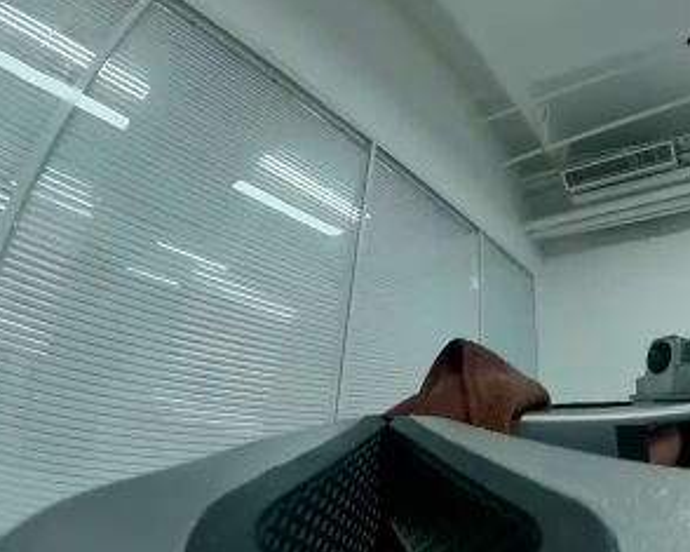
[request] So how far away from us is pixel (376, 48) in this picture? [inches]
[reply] roughly 40.7 inches
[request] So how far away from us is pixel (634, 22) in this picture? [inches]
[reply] roughly 34.1 inches
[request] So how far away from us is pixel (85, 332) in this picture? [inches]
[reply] roughly 19.8 inches
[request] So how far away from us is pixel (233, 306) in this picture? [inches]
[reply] roughly 27.0 inches
